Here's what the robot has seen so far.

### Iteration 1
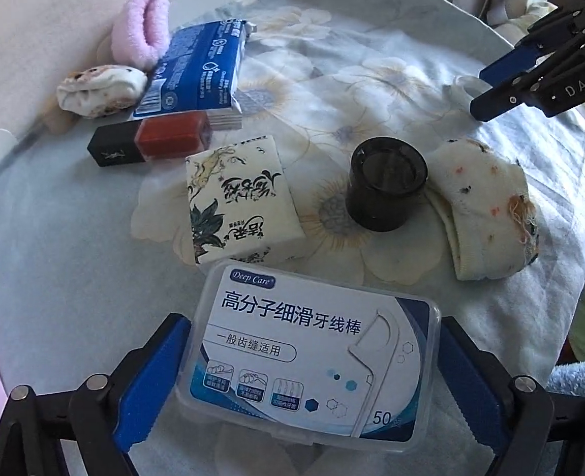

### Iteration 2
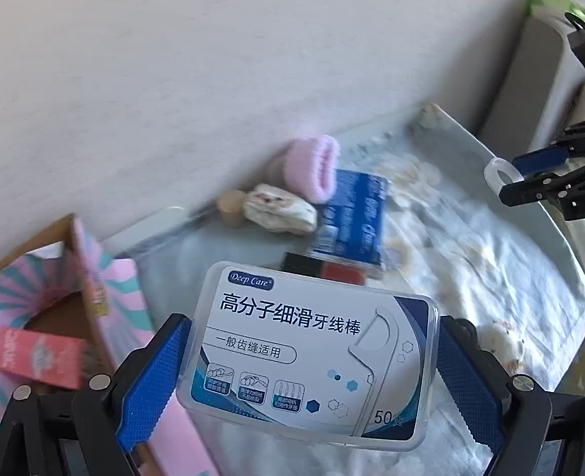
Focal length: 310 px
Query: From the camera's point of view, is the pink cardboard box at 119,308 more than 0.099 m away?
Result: yes
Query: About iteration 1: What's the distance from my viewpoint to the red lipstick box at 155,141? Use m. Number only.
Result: 0.190
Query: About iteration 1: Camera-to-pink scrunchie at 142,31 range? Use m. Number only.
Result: 0.214
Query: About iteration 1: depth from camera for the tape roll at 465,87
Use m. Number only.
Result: 0.214
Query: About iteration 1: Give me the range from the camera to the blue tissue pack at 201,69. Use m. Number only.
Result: 0.214
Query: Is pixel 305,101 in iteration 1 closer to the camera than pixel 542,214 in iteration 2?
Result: yes
